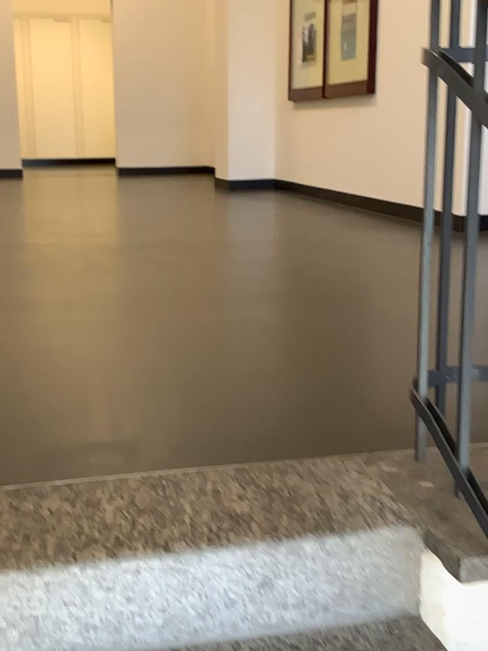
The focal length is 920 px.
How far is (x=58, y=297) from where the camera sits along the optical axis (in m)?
3.34

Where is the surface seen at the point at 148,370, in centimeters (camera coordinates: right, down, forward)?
(-25, 12, 239)

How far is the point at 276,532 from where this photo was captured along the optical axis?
1.47 metres

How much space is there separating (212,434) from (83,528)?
0.48 m

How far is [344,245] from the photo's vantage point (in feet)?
14.8

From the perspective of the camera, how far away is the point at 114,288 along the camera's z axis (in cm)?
348

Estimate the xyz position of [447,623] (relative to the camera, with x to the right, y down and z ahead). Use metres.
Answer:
(0.33, 0.48, 1.50)

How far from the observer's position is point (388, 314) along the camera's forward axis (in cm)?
308

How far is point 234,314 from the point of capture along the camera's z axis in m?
3.05

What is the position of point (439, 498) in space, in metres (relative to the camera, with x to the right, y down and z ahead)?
(0.33, 0.30, 1.59)

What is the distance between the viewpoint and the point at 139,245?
448cm

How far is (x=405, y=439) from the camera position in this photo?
6.20 ft

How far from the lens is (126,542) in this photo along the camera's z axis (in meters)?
1.43
